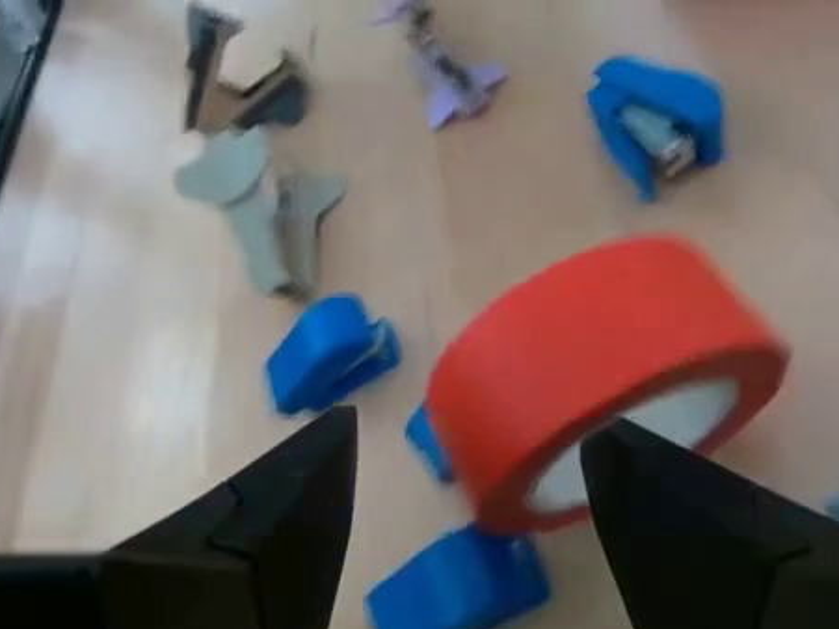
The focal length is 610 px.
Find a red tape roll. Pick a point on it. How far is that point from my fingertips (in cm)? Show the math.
Where the fingertips would meet: pixel (478, 436), depth: about 10.9 cm
Red tape roll: pixel (627, 337), depth: about 8.5 cm
Forward = object depth - fingertip depth = 8.5 - 10.9 = -2.4 cm
Right of the fingertips: about 1.9 cm
Down from the fingertips: about -1.8 cm
Total distance = sqrt(forward^2 + right^2 + down^2) = sqrt((-2.4)^2 + 1.9^2 + (-1.8)^2) = 3.6 cm
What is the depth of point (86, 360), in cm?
25.2
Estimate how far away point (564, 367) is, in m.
0.087
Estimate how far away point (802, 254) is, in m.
0.139
